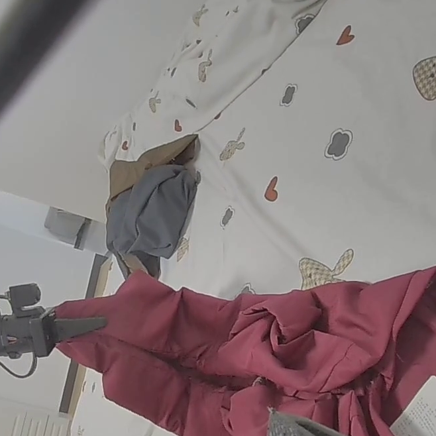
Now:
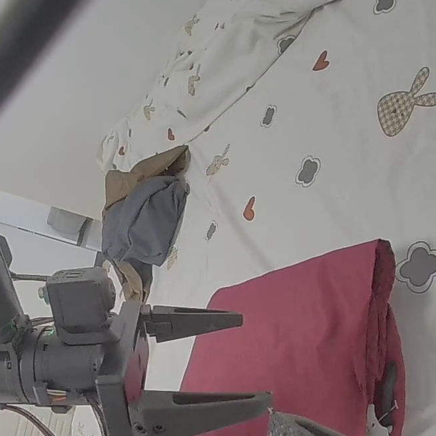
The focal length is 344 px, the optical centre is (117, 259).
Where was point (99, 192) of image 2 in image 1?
[101, 188]
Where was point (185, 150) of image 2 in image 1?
[194, 138]
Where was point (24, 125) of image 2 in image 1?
[24, 121]
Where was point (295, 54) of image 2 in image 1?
[315, 32]
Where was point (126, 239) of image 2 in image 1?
[133, 229]
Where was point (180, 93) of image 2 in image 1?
[189, 81]
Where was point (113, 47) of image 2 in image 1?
[118, 39]
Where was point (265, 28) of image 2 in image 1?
[283, 7]
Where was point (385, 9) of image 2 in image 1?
out of view
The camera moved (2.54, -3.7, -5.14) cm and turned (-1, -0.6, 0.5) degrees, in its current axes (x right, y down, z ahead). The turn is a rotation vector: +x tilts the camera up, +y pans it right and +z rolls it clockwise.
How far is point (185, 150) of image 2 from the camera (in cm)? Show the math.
Same point in image 1: (194, 138)
Lens distortion: too large to triangulate
Depth by eye ≈ 94.9 cm
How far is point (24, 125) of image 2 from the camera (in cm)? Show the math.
Same point in image 1: (24, 121)
Lens distortion: too large to triangulate
Depth by eye ≈ 184.2 cm
